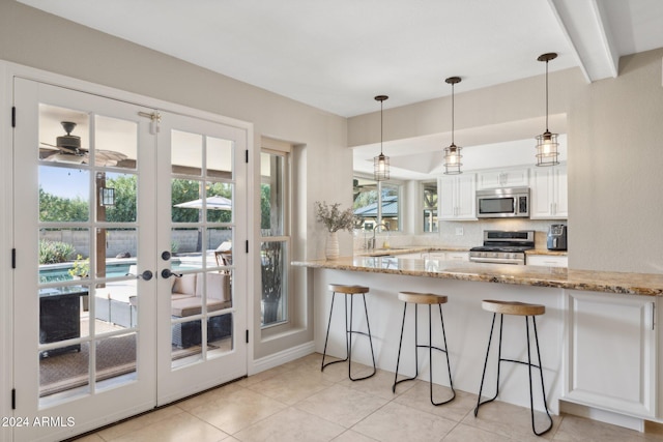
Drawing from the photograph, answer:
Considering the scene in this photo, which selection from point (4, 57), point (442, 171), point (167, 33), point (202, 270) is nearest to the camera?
point (4, 57)

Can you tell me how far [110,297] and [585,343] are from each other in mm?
3028

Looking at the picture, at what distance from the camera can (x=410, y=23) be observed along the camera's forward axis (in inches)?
94.9

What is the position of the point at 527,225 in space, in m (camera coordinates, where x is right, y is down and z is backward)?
(2.90, 0.06, -6.02)

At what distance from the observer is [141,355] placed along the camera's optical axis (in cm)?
274

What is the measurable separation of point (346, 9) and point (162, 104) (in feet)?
4.72

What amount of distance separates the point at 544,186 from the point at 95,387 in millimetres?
5535

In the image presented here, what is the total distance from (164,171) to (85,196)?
53 cm

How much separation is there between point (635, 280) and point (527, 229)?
144 inches

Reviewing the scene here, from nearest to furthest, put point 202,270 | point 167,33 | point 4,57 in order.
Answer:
point 4,57 → point 167,33 → point 202,270

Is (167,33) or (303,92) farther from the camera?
(303,92)

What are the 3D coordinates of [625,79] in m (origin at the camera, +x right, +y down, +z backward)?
(2.06, -1.00, -2.86)

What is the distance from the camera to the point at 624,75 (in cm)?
286

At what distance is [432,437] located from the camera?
243 centimetres

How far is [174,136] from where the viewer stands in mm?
2943

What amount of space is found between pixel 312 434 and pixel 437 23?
2.57 m

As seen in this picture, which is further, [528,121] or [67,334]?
[528,121]

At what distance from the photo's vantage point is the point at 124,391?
8.66ft

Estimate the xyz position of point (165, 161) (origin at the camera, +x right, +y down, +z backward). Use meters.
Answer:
(-1.17, -0.41, -2.87)

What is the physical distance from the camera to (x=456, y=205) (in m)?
6.42

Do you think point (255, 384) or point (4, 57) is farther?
point (255, 384)

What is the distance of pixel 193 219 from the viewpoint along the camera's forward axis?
3.05m

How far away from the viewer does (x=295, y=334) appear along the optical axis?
3932 millimetres
